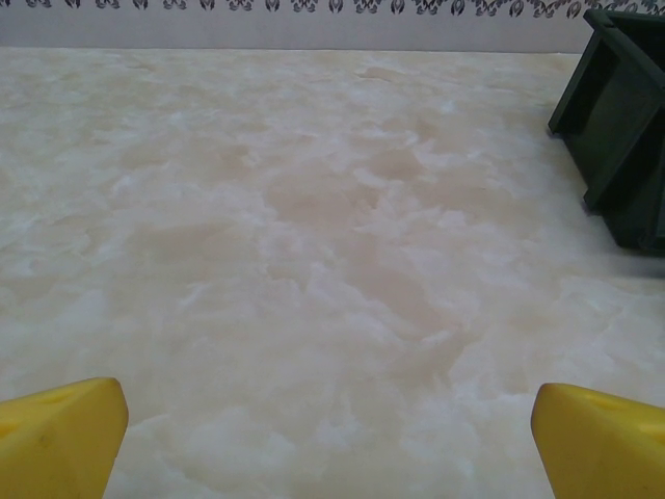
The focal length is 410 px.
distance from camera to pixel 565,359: 18.4cm
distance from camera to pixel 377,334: 18.9cm
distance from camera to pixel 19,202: 24.0cm
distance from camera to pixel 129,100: 32.8cm
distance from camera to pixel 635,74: 22.3cm
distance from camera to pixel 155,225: 23.2cm
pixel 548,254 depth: 22.9cm
